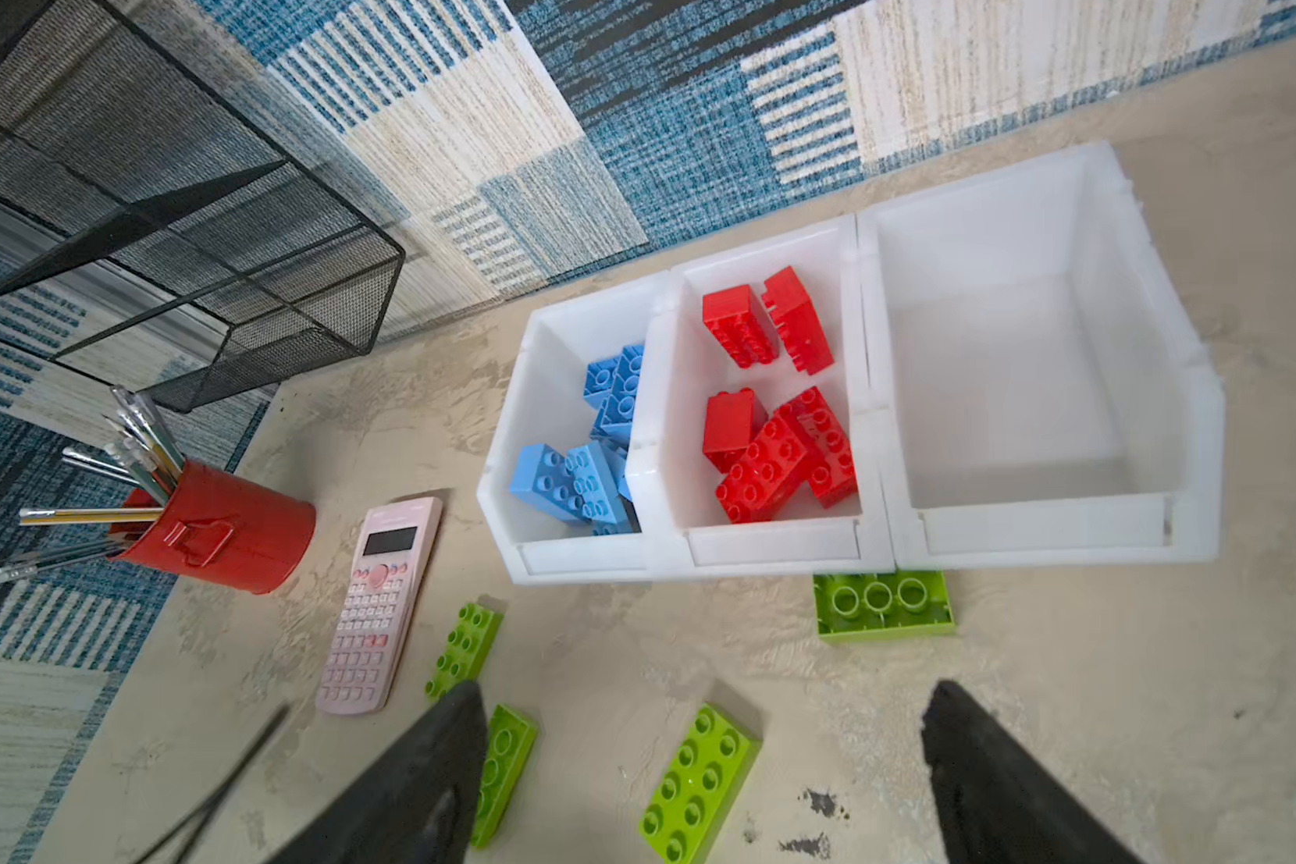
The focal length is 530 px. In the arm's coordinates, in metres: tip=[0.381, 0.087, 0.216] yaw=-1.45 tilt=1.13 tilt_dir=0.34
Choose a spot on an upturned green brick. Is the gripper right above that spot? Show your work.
Upturned green brick: pixel (881, 604)
Spot straight below the gripper: (885, 780)
Offset right in the image: about 0.014 m
Offset up in the image: about 0.069 m
Image right, in the arm's axes = (cos(yaw), sin(yaw)) = (cos(-1.45), sin(-1.45)) = (0.121, -0.993)
Image up, in the arm's axes = (-sin(yaw), cos(yaw)) = (0.993, 0.121)
Move = offset right * image right + offset up * image up = 0.014 * (0.121, -0.993) + 0.069 * (0.993, 0.121) = (0.070, -0.006) m
New position = tip + move = (0.381, 0.087) + (0.070, -0.006) = (0.451, 0.081) m
Length of the move = sqrt(0.070^2 + (-0.006)^2) = 0.070 m
Lined up (within 0.02 m)? 0.070 >= 0.02, so no
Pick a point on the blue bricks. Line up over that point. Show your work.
Blue bricks: pixel (564, 479)
Spot straight below the gripper: (885, 780)
Offset right in the image: about -0.171 m
Offset up in the image: about 0.165 m
Image right, in the arm's axes = (cos(yaw), sin(yaw)) = (cos(-1.45), sin(-1.45)) = (0.121, -0.993)
Image up, in the arm's axes = (-sin(yaw), cos(yaw)) = (0.993, 0.121)
Move = offset right * image right + offset up * image up = -0.171 * (0.121, -0.993) + 0.165 * (0.993, 0.121) = (0.143, 0.190) m
New position = tip + move = (0.381, 0.087) + (0.143, 0.190) = (0.524, 0.277) m
Length of the move = sqrt(0.143^2 + 0.190^2) = 0.238 m
Lined up to begin with (within 0.02 m)? 0.238 >= 0.02, so no
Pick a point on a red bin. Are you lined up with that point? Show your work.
Red bin: pixel (767, 543)
Spot straight below the gripper: (885, 780)
Offset right in the image: about -0.033 m
Offset up in the image: about 0.097 m
Image right, in the arm's axes = (cos(yaw), sin(yaw)) = (cos(-1.45), sin(-1.45)) = (0.121, -0.993)
Image up, in the arm's axes = (-sin(yaw), cos(yaw)) = (0.993, 0.121)
Move = offset right * image right + offset up * image up = -0.033 * (0.121, -0.993) + 0.097 * (0.993, 0.121) = (0.092, 0.045) m
New position = tip + move = (0.381, 0.087) + (0.092, 0.045) = (0.473, 0.132) m
Length of the move = sqrt(0.092^2 + 0.045^2) = 0.102 m
Lined up (within 0.02 m)? 0.102 >= 0.02, so no
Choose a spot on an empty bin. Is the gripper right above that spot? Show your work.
Empty bin: pixel (1020, 528)
Spot straight below the gripper: (885, 780)
Offset right in the image: about 0.082 m
Offset up in the image: about 0.083 m
Image right, in the arm's axes = (cos(yaw), sin(yaw)) = (cos(-1.45), sin(-1.45)) = (0.121, -0.993)
Image up, in the arm's axes = (-sin(yaw), cos(yaw)) = (0.993, 0.121)
Move = offset right * image right + offset up * image up = 0.082 * (0.121, -0.993) + 0.083 * (0.993, 0.121) = (0.092, -0.071) m
New position = tip + move = (0.381, 0.087) + (0.092, -0.071) = (0.473, 0.016) m
Length of the move = sqrt(0.092^2 + (-0.071)^2) = 0.116 m
Lined up (within 0.02 m)? 0.116 >= 0.02, so no
